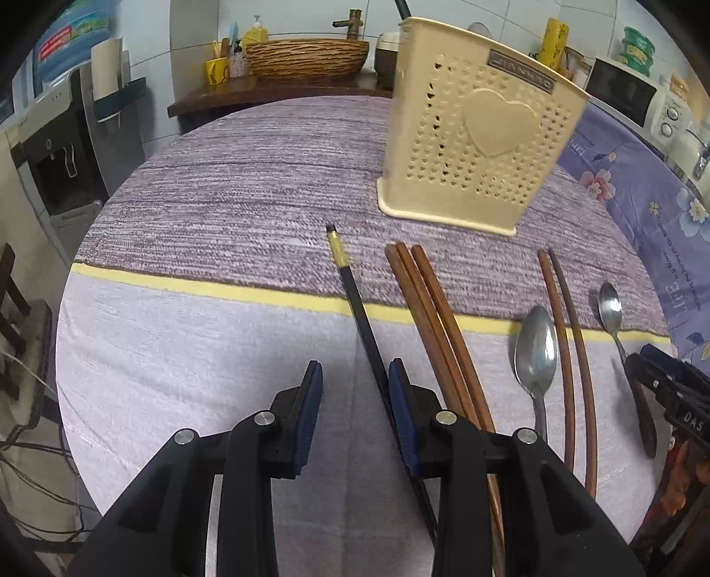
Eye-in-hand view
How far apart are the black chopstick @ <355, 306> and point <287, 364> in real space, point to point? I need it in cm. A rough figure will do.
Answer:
5 cm.
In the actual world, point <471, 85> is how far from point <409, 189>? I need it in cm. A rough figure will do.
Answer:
9 cm.
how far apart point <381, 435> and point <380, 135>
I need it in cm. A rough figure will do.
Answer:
35 cm.
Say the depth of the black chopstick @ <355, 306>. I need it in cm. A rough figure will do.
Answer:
16 cm.
